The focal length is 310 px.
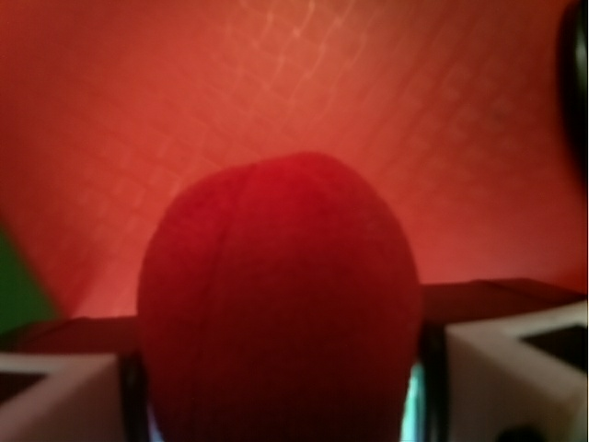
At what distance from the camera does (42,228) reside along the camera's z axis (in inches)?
3.77

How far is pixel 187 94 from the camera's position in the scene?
0.297ft

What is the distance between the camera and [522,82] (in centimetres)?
8.9

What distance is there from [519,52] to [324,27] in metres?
0.064

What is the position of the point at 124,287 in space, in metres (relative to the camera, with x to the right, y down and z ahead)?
(-0.051, 0.021, 0.099)

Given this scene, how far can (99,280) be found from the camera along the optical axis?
0.098 meters

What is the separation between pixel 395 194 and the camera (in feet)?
0.311

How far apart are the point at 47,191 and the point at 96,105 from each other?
0.107 ft

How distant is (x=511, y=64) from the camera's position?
8.8 cm

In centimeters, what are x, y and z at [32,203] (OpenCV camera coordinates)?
(-8.2, -0.7, 9.5)

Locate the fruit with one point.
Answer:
[275, 303]

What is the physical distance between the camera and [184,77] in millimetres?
90

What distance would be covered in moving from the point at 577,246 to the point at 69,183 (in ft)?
0.573

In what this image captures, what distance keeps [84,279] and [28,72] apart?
0.230ft

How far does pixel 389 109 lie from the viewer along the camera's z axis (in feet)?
0.297
